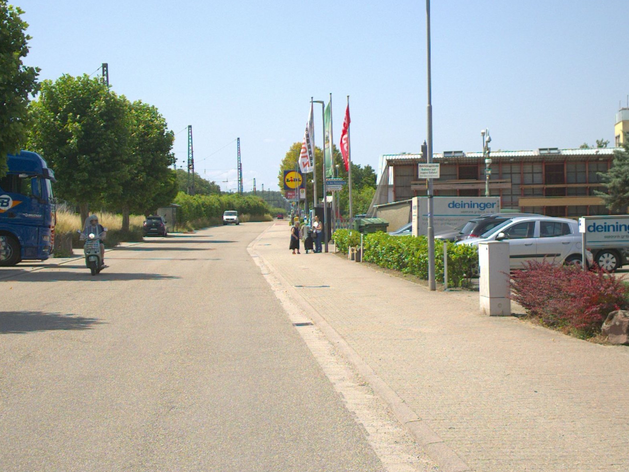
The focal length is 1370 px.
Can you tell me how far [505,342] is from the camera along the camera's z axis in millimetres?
16233

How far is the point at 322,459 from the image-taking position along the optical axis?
8.69m

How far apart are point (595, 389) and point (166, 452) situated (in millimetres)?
4439

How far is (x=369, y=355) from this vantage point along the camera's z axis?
14757 millimetres

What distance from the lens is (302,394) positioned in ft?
39.0

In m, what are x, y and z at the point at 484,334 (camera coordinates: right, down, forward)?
(2.17, 1.24, 17.51)

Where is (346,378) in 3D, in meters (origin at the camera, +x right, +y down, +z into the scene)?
(0.30, 1.35, 13.10)

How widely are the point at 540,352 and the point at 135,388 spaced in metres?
4.91

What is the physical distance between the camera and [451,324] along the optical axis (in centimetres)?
1910

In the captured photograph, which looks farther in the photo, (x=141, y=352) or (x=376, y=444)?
(x=141, y=352)

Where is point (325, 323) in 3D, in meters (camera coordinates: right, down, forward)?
(0.16, 1.26, 19.95)

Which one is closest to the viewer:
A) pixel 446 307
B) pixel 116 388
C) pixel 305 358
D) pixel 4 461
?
pixel 4 461

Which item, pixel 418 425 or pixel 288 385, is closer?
pixel 418 425

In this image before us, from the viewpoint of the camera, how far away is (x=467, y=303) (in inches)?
930

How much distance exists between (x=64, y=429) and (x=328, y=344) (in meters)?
6.96

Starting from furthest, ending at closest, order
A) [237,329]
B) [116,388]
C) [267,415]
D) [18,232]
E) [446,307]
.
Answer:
1. [18,232]
2. [446,307]
3. [237,329]
4. [116,388]
5. [267,415]

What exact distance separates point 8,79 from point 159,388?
82.5 feet

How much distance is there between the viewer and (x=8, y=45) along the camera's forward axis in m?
36.9

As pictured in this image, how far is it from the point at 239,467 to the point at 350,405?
9.48ft

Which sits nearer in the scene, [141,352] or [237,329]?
[141,352]

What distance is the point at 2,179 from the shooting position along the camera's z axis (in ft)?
143

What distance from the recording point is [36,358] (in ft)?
48.3

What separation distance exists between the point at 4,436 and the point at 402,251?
2906 cm
